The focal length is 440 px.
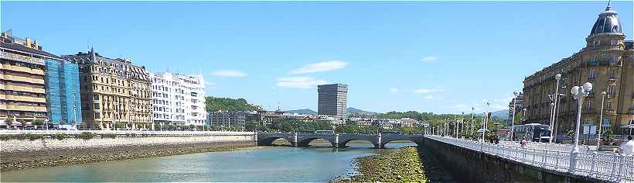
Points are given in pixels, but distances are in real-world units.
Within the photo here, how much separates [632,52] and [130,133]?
8373 cm

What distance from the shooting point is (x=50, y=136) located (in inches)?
2402

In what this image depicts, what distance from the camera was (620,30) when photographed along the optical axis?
227ft

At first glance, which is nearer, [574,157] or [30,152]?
[574,157]

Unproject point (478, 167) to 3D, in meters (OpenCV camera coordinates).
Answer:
(14.02, 6.56, 37.97)

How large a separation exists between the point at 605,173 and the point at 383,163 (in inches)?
1978

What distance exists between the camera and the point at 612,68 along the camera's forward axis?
67.1 m

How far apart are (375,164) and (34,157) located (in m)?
46.2

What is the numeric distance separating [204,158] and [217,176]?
28055 mm

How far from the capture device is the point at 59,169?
53312 mm

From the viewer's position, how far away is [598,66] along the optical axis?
67.6 meters

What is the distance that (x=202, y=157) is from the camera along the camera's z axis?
79375mm

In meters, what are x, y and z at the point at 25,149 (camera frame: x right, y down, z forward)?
(-37.76, 7.47, 56.62)

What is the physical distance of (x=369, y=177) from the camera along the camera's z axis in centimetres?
4728

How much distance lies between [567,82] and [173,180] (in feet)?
220

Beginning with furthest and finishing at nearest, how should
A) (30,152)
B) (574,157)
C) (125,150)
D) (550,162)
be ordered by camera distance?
(125,150)
(30,152)
(550,162)
(574,157)

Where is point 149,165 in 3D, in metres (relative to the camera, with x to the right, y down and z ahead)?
(-23.80, 10.50, 62.06)

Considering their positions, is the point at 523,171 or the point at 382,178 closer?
the point at 523,171

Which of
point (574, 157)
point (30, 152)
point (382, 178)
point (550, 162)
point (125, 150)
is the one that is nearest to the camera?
point (574, 157)

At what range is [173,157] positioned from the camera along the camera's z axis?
7931 centimetres

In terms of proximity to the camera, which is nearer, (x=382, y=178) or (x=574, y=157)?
(x=574, y=157)

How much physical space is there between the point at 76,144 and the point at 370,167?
44461 mm

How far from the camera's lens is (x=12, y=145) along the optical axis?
5453 centimetres
